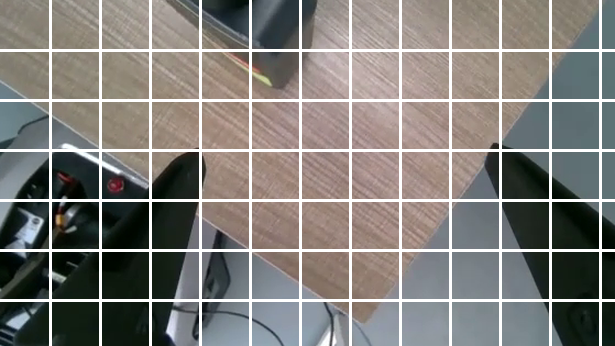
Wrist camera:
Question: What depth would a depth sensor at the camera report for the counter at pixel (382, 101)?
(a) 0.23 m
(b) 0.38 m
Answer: a

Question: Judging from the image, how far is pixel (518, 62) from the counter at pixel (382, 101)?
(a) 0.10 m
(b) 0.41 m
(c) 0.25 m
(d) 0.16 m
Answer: a

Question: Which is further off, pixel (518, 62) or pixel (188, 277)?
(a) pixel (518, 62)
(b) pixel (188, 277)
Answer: b

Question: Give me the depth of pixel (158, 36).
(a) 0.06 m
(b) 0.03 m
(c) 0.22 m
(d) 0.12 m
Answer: c

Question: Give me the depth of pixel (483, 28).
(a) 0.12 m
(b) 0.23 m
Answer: b

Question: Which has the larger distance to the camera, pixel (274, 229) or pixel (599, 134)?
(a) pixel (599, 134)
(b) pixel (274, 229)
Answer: a

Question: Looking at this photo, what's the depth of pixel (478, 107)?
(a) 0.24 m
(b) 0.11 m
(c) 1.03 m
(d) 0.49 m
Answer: a

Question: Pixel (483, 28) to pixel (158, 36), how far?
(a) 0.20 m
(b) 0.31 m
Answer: a

